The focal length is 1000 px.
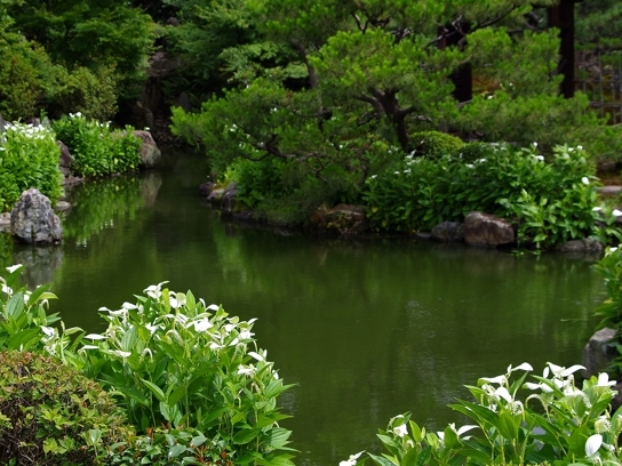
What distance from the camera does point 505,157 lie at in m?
11.3

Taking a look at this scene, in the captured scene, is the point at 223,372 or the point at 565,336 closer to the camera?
the point at 223,372

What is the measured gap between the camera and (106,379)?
4.07 m

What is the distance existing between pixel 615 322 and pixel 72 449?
4.22 m

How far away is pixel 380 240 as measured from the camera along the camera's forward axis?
11416mm

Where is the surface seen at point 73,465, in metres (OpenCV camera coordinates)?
(-0.80, 0.79, 3.35)

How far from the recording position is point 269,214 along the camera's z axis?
40.7 ft

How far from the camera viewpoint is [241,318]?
7.78m

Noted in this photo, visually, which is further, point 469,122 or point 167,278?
point 469,122

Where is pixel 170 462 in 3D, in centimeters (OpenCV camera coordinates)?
(-43, 70, 303)

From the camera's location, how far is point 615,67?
19493 millimetres

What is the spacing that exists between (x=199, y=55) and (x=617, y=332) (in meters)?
16.3

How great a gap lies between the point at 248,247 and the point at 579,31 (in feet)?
31.7

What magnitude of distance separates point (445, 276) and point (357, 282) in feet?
2.74

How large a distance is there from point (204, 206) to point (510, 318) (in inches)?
283

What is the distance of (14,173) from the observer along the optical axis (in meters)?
13.2

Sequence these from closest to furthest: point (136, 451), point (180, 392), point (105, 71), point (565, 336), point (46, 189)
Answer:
point (136, 451) → point (180, 392) → point (565, 336) → point (46, 189) → point (105, 71)

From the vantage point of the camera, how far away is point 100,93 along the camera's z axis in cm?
1976

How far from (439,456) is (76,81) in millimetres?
16497

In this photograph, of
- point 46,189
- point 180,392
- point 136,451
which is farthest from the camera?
point 46,189

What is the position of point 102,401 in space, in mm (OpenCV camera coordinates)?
(-746, 604, 3541)

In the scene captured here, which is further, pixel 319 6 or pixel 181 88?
pixel 181 88

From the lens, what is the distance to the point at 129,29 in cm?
2032
